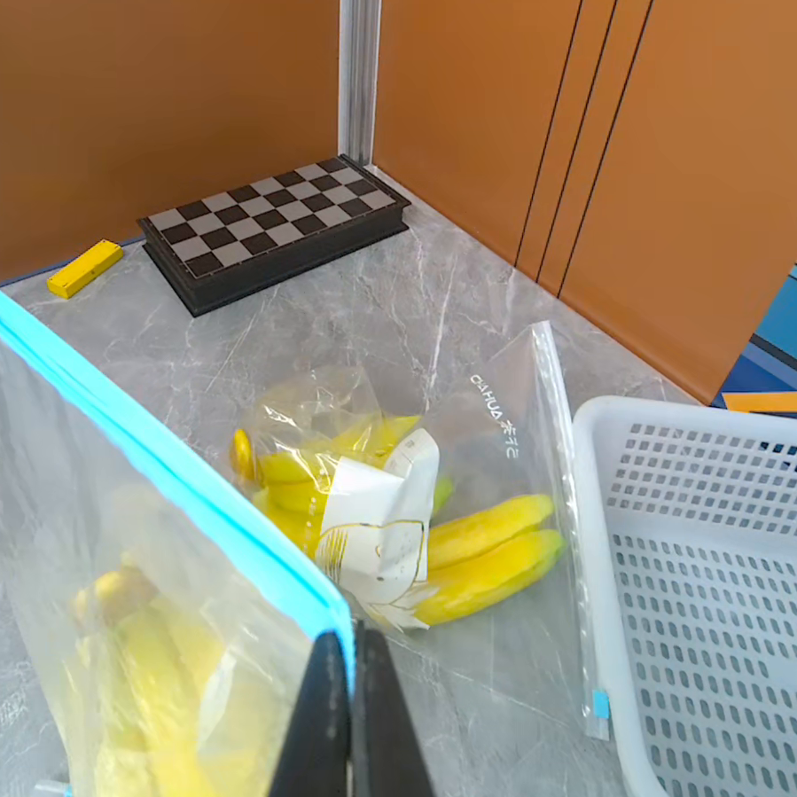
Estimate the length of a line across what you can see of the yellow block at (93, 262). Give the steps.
Physical size ≈ 9.3 cm
Opposite edges: (52, 292), (119, 245)
Size in the image = √((119 − 52)² + (292 − 245)²) = 82 px
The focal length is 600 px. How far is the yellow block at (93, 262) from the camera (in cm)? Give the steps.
Depth = focal length × physical size / size in the image = 600 × 9.3 / 82 = 68.0 cm
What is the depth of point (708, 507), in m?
0.48
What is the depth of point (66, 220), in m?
0.77
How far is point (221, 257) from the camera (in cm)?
69.0
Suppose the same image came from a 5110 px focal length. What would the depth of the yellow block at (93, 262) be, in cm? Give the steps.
Depth = focal length × physical size / size in the image = 5110 × 9.3 / 82 = 579.5 cm
